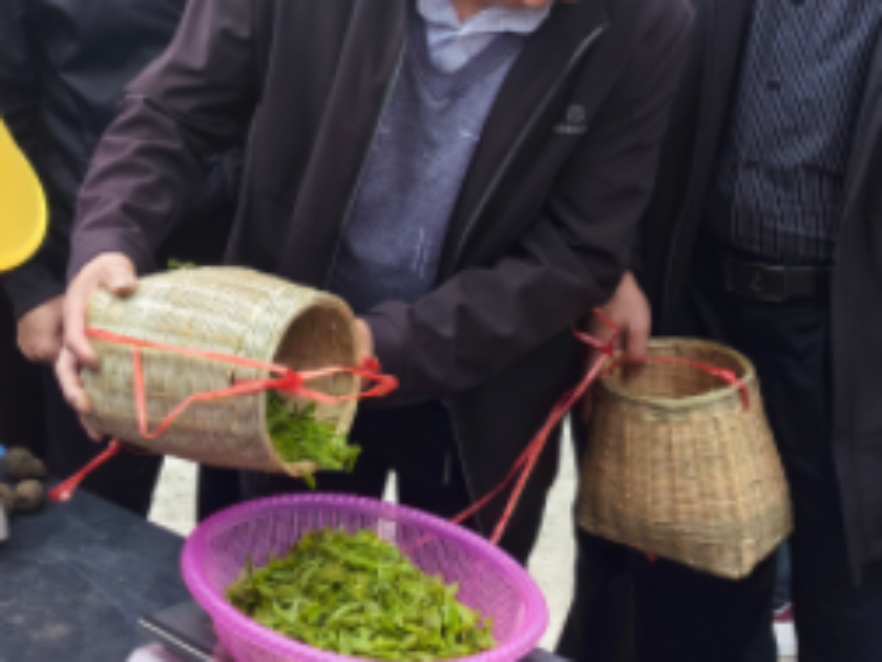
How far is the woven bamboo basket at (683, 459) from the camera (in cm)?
195.3
